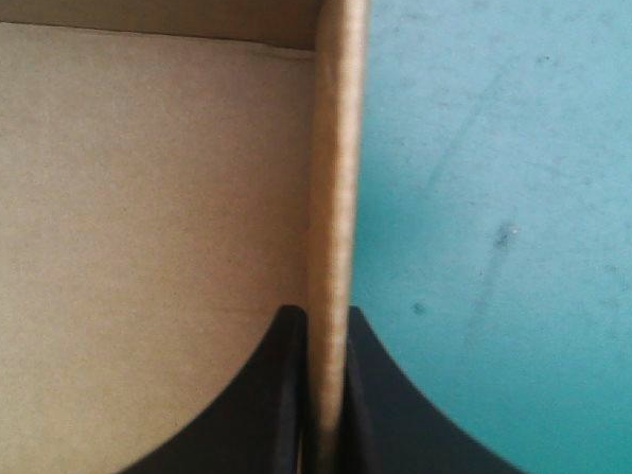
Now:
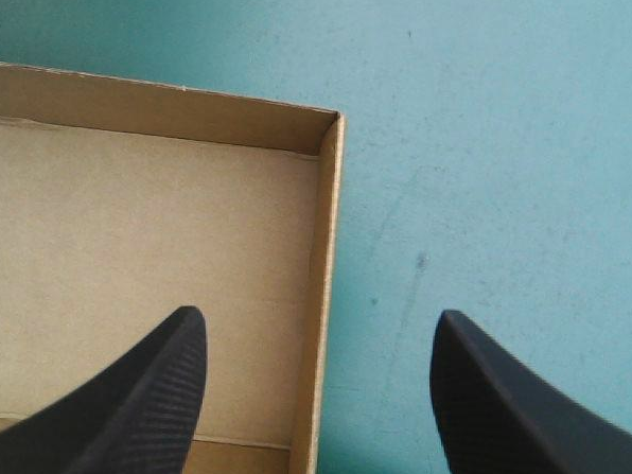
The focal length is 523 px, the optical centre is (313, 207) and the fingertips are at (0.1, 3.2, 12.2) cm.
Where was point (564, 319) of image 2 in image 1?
out of view
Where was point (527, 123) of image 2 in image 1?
out of view
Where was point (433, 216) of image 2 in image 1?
[529, 155]
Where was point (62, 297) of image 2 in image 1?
out of view
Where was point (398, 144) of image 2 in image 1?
[467, 14]
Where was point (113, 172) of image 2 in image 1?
out of view
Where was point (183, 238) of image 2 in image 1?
[75, 213]
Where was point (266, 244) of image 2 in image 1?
[224, 219]
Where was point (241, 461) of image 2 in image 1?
out of view
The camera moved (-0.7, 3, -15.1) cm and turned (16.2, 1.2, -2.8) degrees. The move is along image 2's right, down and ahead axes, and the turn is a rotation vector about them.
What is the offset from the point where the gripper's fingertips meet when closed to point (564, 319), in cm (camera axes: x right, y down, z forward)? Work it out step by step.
Same point in image 1: out of view, so can't triangulate
Estimated depth ≈ 31.9 cm
Right of the camera = (x - centre x) * depth / focal length = (564 - 313) * 31.9 / 523 = 15.3 cm
Down from the camera = (y - centre y) * depth / focal length = (319 - 207) * 31.9 / 523 = 6.8 cm
Offset = (right, down, depth) - fingertips = (15.3, 6.8, 31.9) - (0.1, 3.2, 12.2) = (15.2, 3.6, 19.7) cm
If I closed now, would that point be between the fingertips? no
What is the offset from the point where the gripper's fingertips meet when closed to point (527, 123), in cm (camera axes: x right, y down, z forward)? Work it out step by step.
Same point in image 1: out of view, so can't triangulate
Estimated depth ≈ 32.8 cm
Right of the camera = (x - centre x) * depth / focal length = (527 - 313) * 32.8 / 523 = 13.4 cm
Down from the camera = (y - centre y) * depth / focal length = (123 - 207) * 32.8 / 523 = -5.3 cm
Offset = (right, down, depth) - fingertips = (13.4, -5.3, 32.8) - (0.1, 3.2, 12.2) = (13.3, -8.5, 20.6) cm
If I closed now, would that point be between the fingertips? no
